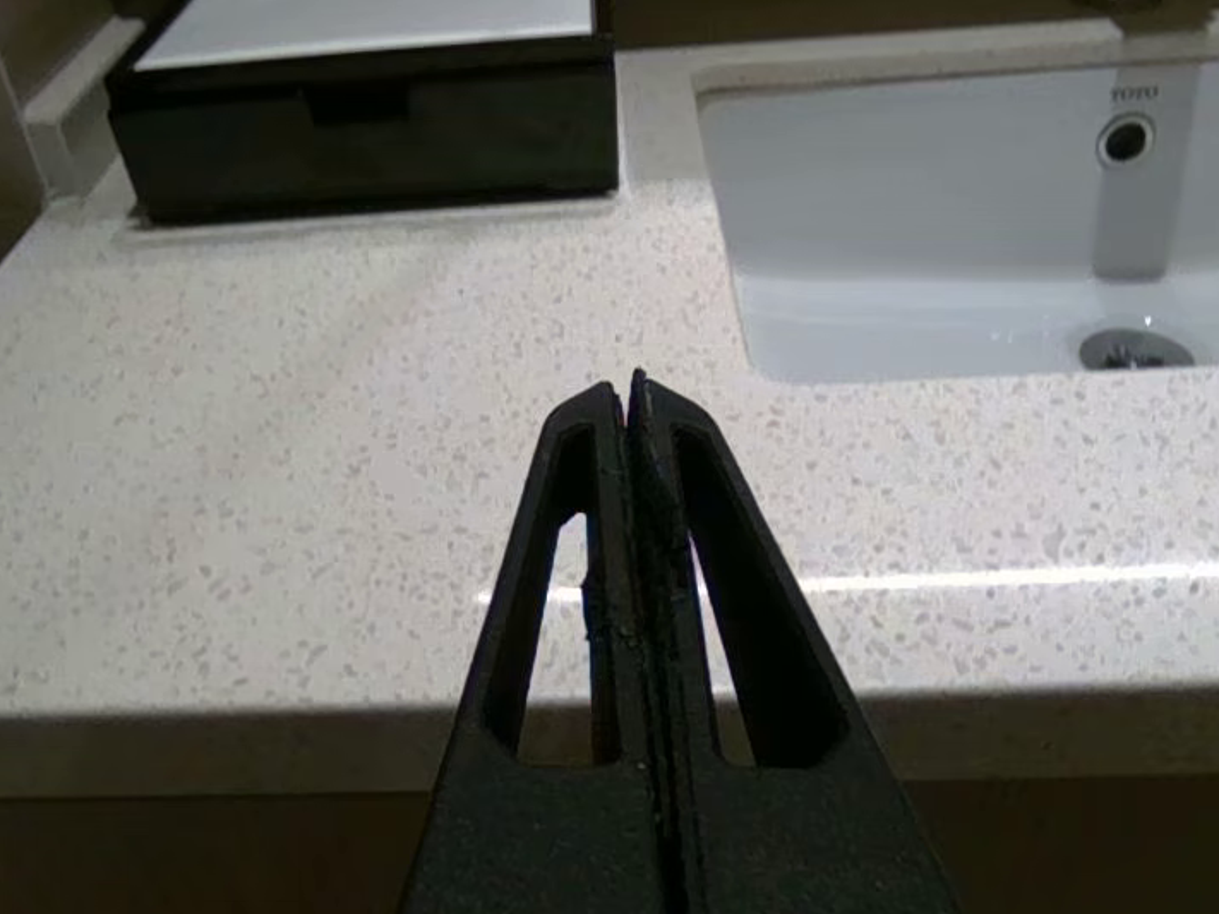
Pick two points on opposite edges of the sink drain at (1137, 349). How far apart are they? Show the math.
Actual span ≈ 5.7 cm
Edges: (1079, 349), (1188, 349)
Span in pixels = 1188 - 1079 = 109 px
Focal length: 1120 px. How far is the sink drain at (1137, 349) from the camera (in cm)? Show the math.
Distance from the camera = focal length × actual span / span in pixels = 1120 × 5.7 / 109 = 58.6 cm
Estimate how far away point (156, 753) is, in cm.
30.3
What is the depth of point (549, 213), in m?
0.48
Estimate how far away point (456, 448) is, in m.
0.36
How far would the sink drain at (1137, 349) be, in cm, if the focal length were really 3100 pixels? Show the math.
Distance from the camera = focal length × actual span / span in pixels = 3100 × 5.7 / 109 = 162.1 cm
